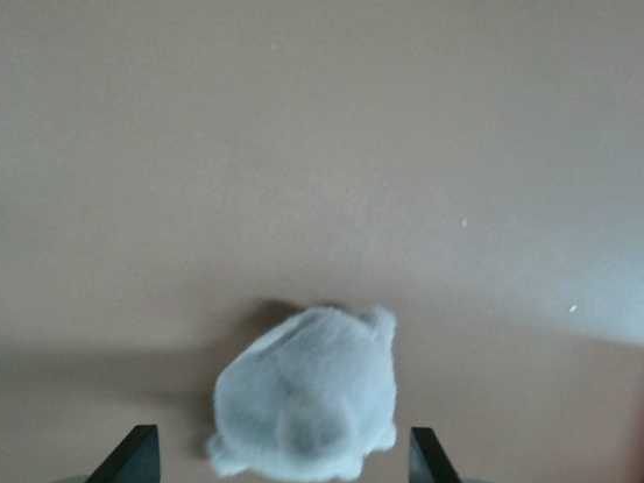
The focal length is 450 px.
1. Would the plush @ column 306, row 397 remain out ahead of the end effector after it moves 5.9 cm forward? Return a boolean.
False
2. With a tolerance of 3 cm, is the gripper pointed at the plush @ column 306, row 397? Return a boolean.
True
